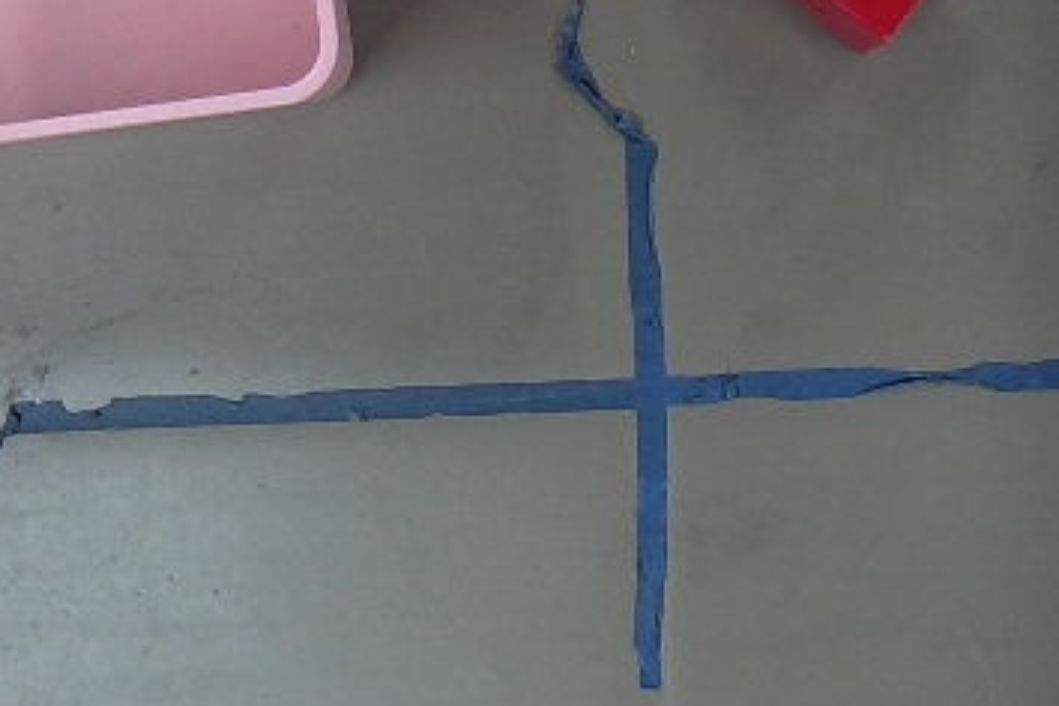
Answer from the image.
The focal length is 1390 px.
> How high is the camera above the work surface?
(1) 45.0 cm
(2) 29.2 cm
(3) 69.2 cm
(1) 45.0 cm
